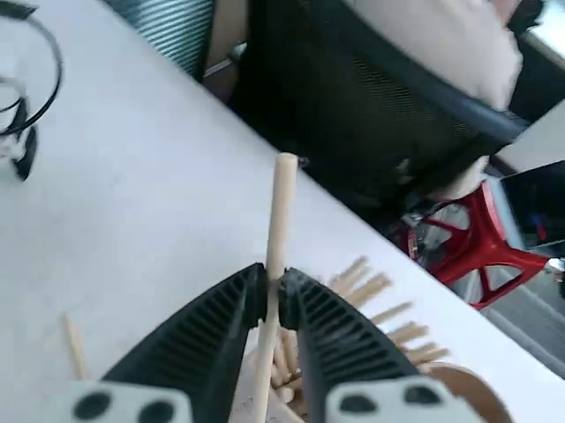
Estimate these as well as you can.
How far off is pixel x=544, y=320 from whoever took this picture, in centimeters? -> 180.1 cm.
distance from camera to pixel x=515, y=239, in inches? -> 47.4 in.
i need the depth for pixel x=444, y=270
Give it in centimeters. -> 132.1 cm.
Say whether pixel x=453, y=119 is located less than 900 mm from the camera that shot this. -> Yes.
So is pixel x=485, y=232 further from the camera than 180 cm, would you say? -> No.
